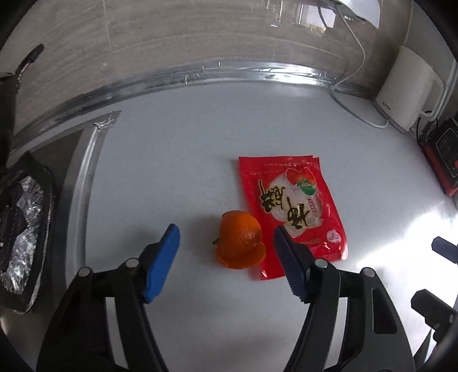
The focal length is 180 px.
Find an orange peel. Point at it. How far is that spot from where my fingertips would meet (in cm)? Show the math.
Where the fingertips would meet: pixel (225, 232), depth ≈ 13.1 cm
Orange peel: pixel (239, 243), depth ≈ 10.9 cm
Ahead = object depth - fingertip depth = 10.9 - 13.1 = -2.2 cm
Right of the fingertips ≈ 0.9 cm
Down from the fingertips ≈ 0.2 cm
Total distance = √(ahead² + right² + down²) = √((-2.2)² + 0.9² + 0.2²) = 2.4 cm
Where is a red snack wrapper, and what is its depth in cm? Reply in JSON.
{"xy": [289, 208], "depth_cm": 14.5}
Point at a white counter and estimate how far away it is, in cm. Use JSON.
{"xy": [177, 160], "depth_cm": 17.5}
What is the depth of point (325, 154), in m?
0.194
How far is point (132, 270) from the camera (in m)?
0.065
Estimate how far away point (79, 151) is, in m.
0.167
